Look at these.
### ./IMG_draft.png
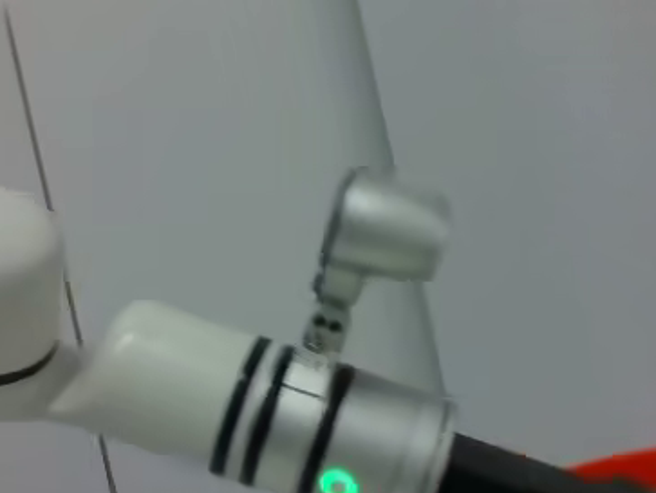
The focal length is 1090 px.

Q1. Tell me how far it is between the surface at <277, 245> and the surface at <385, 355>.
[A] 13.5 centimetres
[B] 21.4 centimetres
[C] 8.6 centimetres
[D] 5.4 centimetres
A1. [A] 13.5 centimetres

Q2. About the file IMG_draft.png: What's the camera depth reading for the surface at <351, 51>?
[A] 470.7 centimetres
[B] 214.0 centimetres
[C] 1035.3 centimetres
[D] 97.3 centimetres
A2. [D] 97.3 centimetres

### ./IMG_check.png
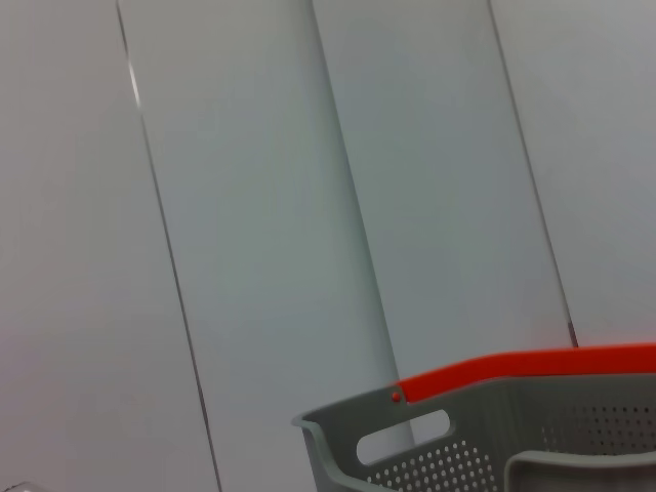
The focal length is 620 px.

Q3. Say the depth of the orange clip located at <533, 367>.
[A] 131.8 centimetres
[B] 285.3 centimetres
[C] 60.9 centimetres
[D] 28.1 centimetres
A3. [C] 60.9 centimetres

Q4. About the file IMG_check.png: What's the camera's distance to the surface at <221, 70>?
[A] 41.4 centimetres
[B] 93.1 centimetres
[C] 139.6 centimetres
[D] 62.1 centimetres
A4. [B] 93.1 centimetres

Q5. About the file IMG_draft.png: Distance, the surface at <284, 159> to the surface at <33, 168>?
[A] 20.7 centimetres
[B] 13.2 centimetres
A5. [A] 20.7 centimetres

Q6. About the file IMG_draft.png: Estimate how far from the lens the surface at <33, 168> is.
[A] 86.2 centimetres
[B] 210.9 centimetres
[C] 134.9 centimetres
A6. [A] 86.2 centimetres

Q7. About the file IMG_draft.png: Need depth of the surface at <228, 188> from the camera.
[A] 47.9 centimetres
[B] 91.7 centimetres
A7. [B] 91.7 centimetres

